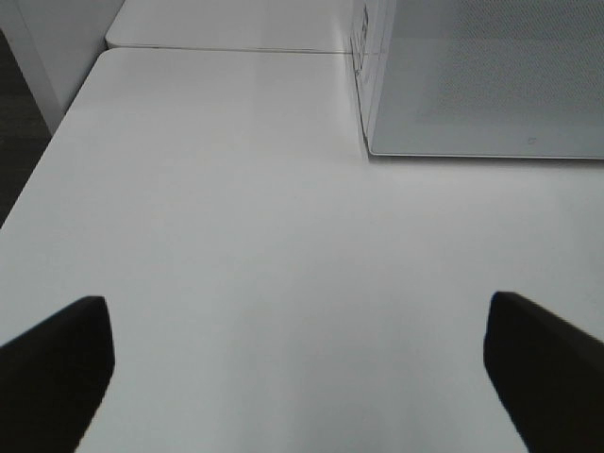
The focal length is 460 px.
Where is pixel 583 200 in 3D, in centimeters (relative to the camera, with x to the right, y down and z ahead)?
(29.0, -0.5, 48.2)

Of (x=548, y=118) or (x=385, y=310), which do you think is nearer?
(x=385, y=310)

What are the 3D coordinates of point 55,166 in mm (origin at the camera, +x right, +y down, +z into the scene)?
(-267, -43, 513)

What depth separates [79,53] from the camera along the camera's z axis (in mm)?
621

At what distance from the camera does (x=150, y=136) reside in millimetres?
549

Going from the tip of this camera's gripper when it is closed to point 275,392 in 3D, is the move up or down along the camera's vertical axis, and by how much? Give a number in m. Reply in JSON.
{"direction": "down", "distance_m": 0.106}

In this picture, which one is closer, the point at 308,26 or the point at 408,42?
the point at 408,42

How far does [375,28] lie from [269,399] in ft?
1.147

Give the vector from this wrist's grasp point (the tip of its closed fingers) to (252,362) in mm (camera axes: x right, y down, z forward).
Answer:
(-37, 90, 242)

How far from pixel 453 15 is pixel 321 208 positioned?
0.688 feet

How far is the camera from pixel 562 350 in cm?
9.2

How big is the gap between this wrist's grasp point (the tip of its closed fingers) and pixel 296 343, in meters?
0.265

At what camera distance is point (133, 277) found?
415 millimetres

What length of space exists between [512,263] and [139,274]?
13.29 inches

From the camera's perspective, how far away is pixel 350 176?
506mm

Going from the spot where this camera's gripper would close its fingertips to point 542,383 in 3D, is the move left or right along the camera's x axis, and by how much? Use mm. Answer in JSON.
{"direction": "right", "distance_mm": 51}

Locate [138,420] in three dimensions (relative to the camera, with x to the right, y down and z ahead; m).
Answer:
(-0.114, 0.152, 0.332)

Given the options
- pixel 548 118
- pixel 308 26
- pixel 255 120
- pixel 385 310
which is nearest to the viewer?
pixel 385 310

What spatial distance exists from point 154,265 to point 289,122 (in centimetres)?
24.5

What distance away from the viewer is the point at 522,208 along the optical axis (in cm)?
47.5

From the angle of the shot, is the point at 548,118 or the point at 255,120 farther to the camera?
the point at 255,120

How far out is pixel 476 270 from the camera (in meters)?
0.425

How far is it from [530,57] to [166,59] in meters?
0.469

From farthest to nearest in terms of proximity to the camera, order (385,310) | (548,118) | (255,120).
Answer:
(255,120) > (548,118) > (385,310)

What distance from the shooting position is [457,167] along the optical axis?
51.4 cm

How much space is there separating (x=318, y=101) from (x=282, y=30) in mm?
190

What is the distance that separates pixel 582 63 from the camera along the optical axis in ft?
1.396
